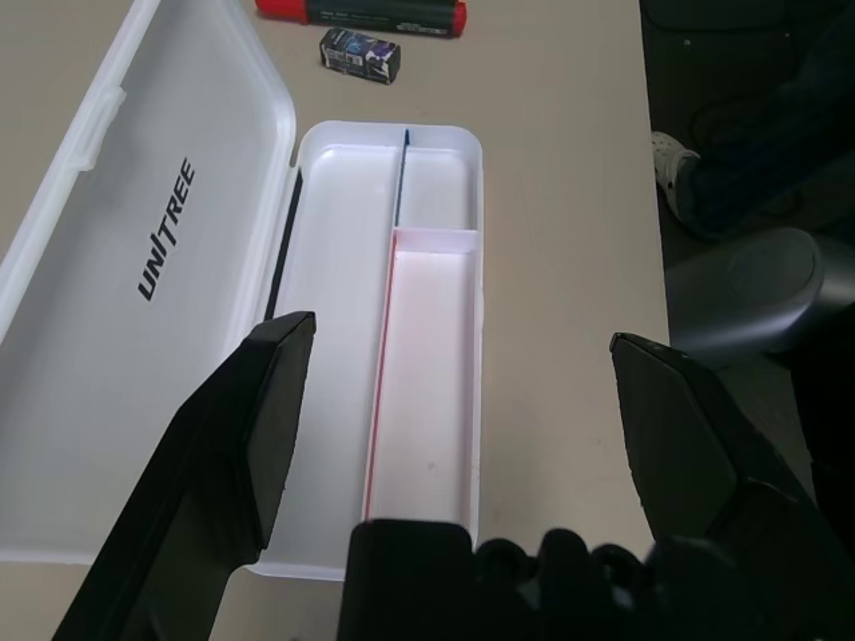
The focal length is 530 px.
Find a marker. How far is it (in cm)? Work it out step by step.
Pixel: (441, 19)
Edges: (289, 18), (465, 18)
Span in the image = 465 − 289 = 176 px
Real span ≈ 10.5 cm
Distance from the camera = focal length × real span / span in the image = 530 × 10.5 / 176 = 31.6 cm
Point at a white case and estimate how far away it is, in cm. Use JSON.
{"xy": [185, 116], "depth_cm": 18.6}
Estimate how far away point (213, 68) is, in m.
0.202
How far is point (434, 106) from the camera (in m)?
0.281
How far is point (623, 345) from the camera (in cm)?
11.4
